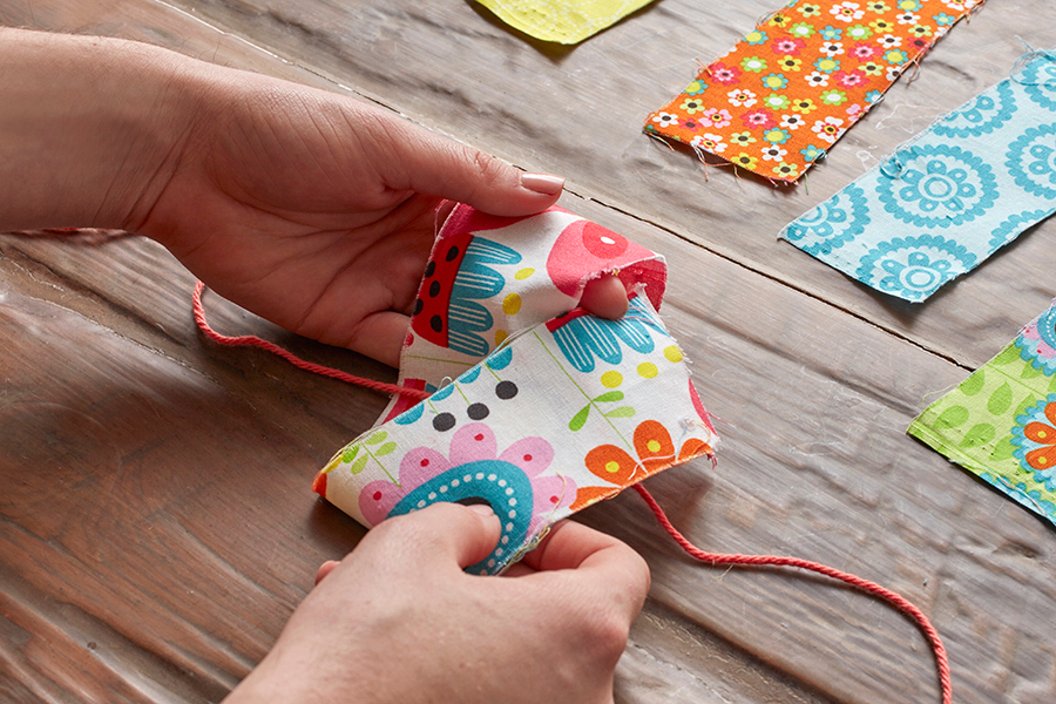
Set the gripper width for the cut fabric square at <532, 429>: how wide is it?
5.5 centimetres
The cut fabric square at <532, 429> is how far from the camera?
30.7 centimetres
